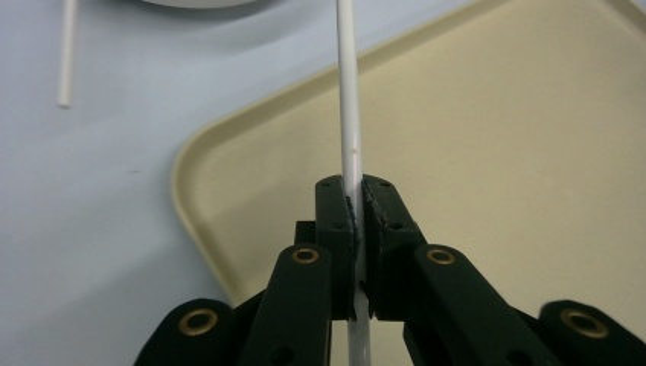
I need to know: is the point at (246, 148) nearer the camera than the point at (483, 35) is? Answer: Yes
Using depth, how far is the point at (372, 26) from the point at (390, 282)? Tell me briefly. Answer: Straight-line distance, the point at (372, 26) to the point at (390, 282): 0.209 m.
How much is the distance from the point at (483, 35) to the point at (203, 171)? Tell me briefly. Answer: The real-world distance between the point at (483, 35) and the point at (203, 171) is approximately 0.222 m.
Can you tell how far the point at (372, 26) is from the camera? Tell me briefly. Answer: The z-distance from the camera to the point at (372, 26) is 0.234 m.
